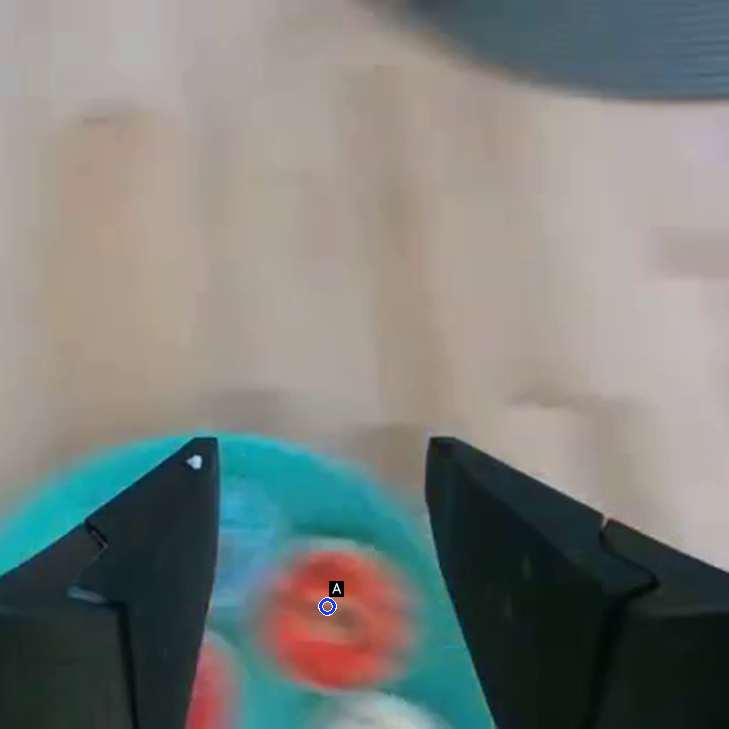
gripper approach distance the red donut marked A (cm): 9
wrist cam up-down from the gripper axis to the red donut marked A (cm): down by 11
